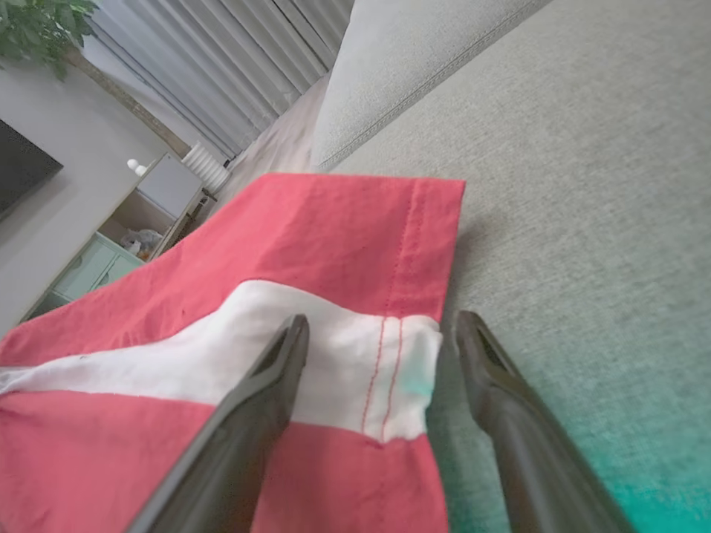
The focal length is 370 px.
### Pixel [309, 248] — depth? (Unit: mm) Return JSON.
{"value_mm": 132}

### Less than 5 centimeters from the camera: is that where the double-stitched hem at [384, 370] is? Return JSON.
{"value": false}

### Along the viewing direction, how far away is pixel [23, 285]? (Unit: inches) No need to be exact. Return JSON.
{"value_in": 80}

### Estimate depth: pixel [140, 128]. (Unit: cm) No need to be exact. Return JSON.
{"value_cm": 318}

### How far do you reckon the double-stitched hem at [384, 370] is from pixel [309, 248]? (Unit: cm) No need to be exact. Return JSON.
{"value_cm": 5}

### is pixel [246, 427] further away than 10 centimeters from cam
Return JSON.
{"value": false}

